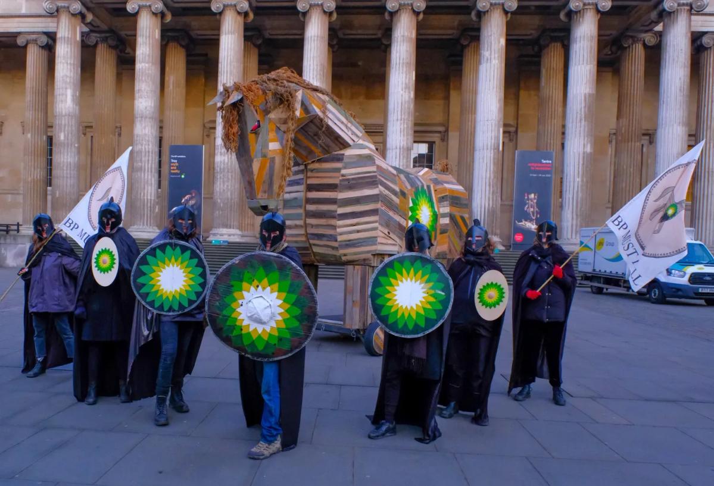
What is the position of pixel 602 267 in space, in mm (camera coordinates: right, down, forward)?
(8346, 849, 17719)

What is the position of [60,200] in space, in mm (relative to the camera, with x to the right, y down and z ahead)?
(-12167, -1735, 21422)

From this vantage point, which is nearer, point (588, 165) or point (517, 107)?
point (588, 165)

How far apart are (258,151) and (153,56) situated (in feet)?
60.9

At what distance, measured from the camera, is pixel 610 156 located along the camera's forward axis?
25422mm

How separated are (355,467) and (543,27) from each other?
925 inches

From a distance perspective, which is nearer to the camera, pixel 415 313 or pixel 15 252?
pixel 415 313

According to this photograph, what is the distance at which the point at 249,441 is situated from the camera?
4.08 m

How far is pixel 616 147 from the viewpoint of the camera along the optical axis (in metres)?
23.7

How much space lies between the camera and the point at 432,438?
417 centimetres

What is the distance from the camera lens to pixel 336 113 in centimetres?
607

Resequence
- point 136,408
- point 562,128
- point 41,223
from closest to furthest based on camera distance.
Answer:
1. point 136,408
2. point 41,223
3. point 562,128

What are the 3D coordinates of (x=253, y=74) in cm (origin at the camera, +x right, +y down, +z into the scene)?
(-472, -770, 2377)

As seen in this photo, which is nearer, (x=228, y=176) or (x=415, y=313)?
(x=415, y=313)

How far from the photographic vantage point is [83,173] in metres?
26.4

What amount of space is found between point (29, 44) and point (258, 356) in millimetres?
25595

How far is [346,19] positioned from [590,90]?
11.0 metres

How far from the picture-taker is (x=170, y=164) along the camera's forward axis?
19.5m

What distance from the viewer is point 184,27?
23609 mm

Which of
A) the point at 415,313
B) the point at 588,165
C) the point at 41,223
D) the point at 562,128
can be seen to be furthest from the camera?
the point at 562,128

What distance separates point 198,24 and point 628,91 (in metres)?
19.4

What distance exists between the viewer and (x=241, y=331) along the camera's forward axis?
12.2 feet

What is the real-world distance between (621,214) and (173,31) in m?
23.1
